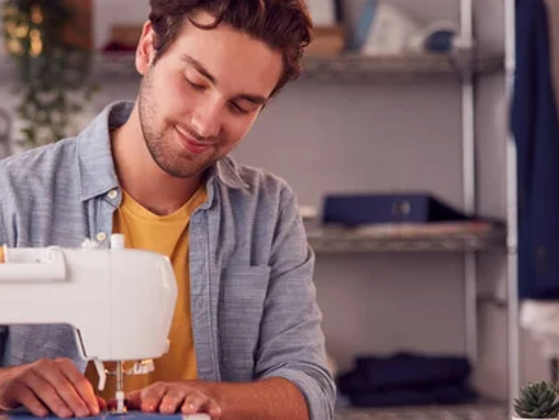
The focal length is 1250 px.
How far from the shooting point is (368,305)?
4.07 meters

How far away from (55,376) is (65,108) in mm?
2034

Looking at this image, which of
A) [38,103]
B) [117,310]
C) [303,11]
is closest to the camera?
[117,310]

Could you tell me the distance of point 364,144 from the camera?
4.08 metres

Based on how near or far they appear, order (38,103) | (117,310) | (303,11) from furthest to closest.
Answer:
1. (38,103)
2. (303,11)
3. (117,310)

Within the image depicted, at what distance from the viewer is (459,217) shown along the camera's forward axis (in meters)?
3.79

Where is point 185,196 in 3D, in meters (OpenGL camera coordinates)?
(-0.17, 0.02, -2.29)

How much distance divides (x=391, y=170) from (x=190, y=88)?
207 cm

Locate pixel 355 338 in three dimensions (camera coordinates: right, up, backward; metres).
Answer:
(0.24, -0.41, -4.05)

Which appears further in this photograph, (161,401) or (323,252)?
(323,252)

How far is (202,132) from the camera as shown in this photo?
207 cm

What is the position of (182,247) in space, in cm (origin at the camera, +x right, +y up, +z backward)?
(-17, -7, -225)

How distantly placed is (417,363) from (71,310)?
2.27 meters

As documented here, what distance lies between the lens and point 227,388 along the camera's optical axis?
6.38ft

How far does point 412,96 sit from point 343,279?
0.64 meters

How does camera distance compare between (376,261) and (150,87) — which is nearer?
(150,87)

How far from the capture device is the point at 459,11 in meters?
4.13

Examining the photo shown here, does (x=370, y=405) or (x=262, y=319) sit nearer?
(x=262, y=319)

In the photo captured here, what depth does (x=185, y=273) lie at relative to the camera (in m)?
2.24

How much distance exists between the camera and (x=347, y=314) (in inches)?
160

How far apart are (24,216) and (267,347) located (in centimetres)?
49

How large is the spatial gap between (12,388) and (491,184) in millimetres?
2487

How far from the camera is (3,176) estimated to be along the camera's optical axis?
215cm
